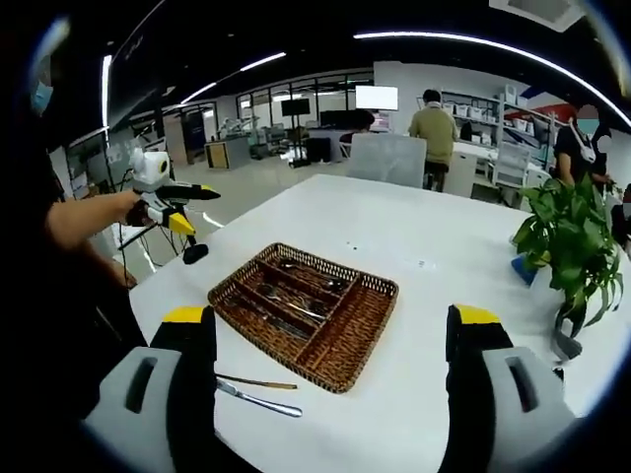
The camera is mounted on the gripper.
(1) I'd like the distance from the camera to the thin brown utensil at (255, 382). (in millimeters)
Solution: 268 mm.
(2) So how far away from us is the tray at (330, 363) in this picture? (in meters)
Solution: 0.30 m.
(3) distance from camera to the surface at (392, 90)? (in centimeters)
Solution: 245 cm.
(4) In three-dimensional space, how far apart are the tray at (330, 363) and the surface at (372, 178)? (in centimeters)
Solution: 103 cm.
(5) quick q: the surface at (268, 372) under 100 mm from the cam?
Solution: No.
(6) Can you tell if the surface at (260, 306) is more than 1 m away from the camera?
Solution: No.
